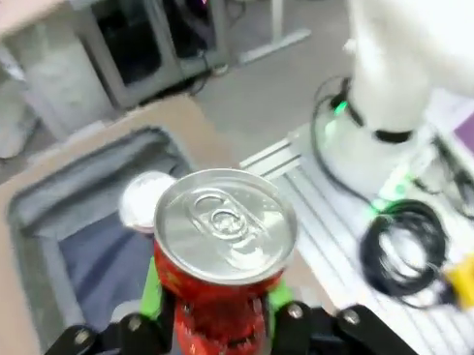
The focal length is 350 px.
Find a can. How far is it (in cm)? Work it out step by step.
Location: (225, 223)
Edges: (155, 237), (296, 237)
Apparent size = 296 - 155 = 141 px
True size ~ 4.7 cm
Distance = focal length * true size / apparent size = 350 * 4.7 / 141 = 11.7 cm
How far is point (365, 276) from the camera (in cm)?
48.1
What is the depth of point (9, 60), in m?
1.104
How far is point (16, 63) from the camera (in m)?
1.172
